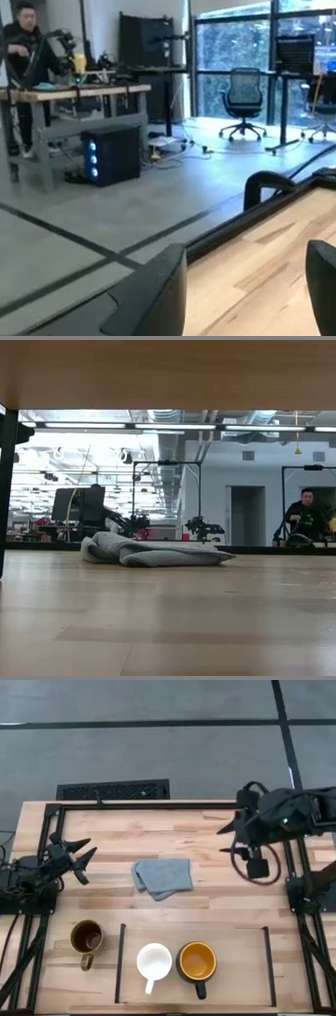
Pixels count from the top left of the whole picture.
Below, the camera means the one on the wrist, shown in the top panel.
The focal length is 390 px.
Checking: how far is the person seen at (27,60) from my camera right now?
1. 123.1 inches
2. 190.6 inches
1

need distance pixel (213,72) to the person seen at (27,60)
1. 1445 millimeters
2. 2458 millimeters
2

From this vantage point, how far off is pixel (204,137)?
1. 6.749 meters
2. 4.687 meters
2

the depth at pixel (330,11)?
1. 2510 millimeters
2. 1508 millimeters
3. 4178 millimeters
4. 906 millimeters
3

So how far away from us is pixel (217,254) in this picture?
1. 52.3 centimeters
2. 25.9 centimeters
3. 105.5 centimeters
1

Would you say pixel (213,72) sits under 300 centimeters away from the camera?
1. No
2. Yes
1

